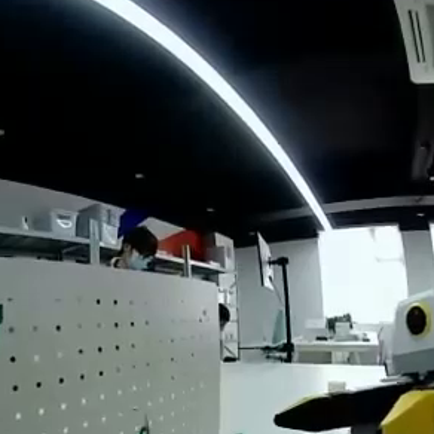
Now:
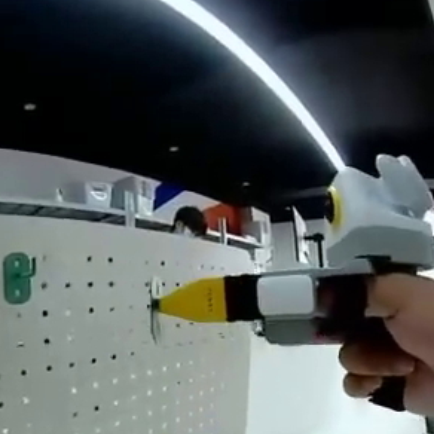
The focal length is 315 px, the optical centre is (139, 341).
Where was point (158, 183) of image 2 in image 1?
[123, 211]
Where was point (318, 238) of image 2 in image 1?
[283, 263]
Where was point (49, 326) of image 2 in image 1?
[17, 372]
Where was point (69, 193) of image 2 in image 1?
[34, 221]
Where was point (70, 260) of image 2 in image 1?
[37, 303]
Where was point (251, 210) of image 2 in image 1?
[215, 235]
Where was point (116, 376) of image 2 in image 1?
[86, 420]
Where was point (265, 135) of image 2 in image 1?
[230, 162]
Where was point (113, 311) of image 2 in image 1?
[82, 353]
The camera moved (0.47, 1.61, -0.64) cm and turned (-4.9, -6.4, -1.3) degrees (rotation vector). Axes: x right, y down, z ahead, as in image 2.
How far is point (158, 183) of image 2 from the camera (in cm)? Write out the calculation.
Match in image 1: (123, 211)
Lens distortion: too large to triangulate
Depth ≈ 366.3 cm
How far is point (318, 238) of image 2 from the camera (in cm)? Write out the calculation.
Match in image 1: (283, 263)
Lens distortion: too large to triangulate
Depth ≈ 188.2 cm
